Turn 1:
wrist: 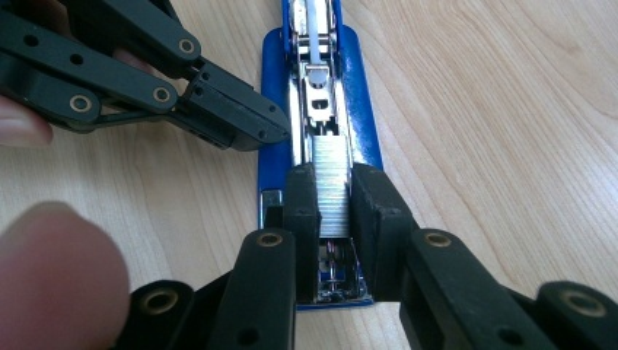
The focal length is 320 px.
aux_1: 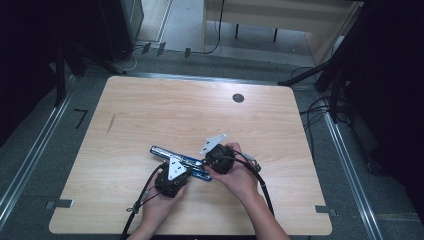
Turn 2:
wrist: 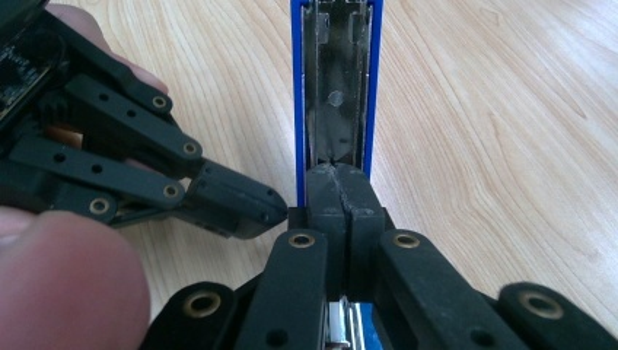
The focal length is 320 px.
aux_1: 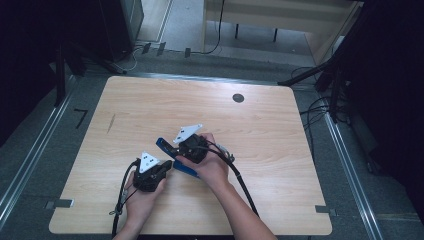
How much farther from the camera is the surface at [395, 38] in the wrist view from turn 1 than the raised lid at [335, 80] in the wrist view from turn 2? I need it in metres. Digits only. 0.070
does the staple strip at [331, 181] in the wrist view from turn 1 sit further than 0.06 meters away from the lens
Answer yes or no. yes
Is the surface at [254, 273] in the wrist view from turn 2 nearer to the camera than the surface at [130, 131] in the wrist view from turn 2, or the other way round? surface at [130, 131] in the wrist view from turn 2
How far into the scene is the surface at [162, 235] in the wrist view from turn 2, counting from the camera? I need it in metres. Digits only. 0.165
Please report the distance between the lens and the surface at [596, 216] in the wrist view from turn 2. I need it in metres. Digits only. 0.174
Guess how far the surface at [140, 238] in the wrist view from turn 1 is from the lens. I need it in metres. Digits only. 0.142
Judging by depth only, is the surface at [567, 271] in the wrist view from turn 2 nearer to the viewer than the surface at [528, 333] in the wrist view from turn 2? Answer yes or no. no
